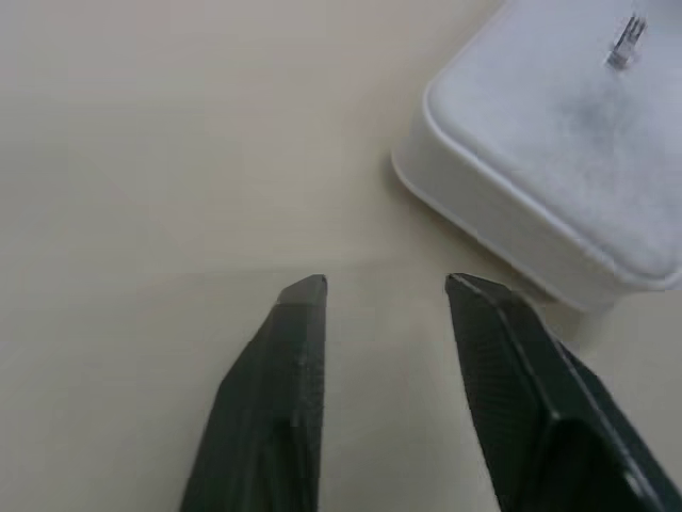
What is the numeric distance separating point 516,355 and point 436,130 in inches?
2.64

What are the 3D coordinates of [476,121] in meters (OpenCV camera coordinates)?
(0.036, -0.036, 0.110)

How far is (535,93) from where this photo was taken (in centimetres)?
11.7

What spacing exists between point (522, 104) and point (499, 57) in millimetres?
17

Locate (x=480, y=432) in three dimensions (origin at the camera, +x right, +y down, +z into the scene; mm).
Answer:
(26, 33, 78)

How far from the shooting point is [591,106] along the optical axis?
0.12 metres

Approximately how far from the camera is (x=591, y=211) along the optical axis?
0.10 metres

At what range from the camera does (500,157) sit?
10.6 cm

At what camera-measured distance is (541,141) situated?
111mm

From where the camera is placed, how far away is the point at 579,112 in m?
0.12

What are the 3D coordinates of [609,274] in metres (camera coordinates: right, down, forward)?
(0.069, 0.004, 0.107)

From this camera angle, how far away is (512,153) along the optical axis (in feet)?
0.35

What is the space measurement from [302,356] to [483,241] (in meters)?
0.08

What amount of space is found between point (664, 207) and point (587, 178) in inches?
0.89

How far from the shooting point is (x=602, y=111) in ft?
0.39

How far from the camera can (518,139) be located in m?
0.11

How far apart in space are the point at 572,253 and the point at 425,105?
55 millimetres

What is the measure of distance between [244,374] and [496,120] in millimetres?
90
